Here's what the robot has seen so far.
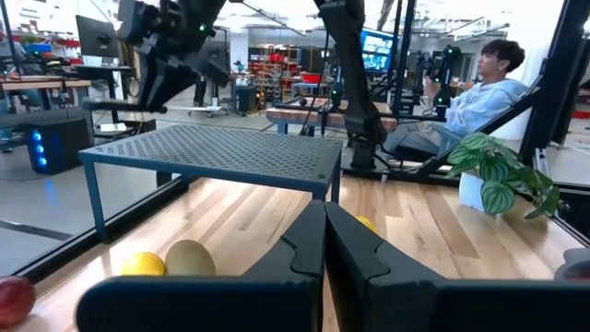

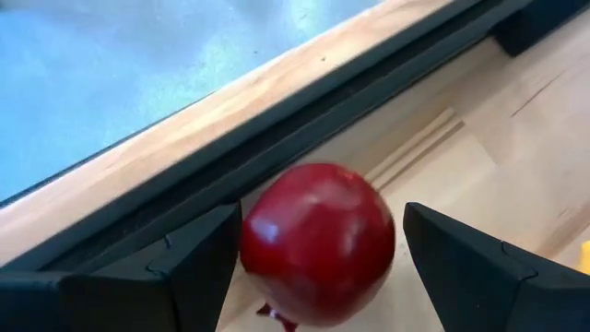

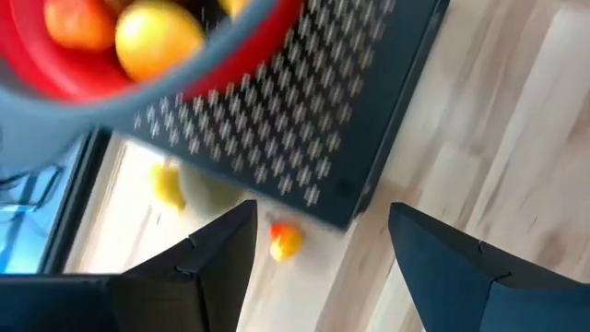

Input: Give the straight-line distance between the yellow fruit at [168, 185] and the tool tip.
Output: The fingertips are 24.6 centimetres from the yellow fruit at [168, 185].
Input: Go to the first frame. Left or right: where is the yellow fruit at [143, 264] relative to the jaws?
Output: Going by the photo, left.
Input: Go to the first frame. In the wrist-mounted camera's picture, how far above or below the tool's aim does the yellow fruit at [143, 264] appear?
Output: Around 18.1 centimetres down, I think.
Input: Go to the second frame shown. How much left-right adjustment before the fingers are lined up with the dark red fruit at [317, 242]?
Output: 0.4 centimetres left, roughly.
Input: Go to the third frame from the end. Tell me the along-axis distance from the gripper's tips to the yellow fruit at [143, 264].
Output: 20.3 centimetres forward.
